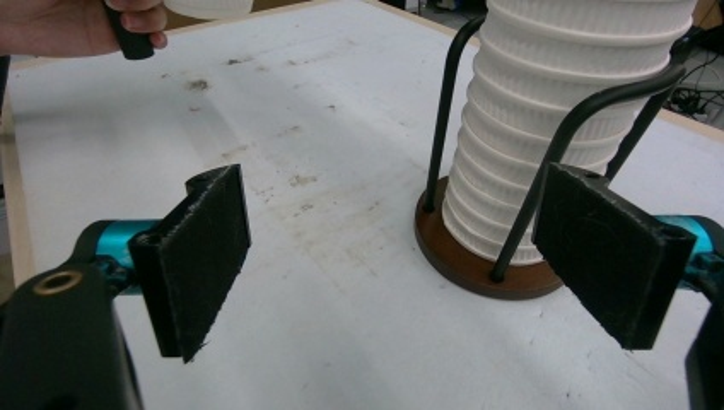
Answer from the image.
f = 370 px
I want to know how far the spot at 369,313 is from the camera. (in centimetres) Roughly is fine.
21 centimetres

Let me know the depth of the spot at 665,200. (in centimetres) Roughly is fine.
28 centimetres

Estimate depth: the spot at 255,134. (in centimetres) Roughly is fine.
34 centimetres

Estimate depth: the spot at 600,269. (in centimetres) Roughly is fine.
8 centimetres

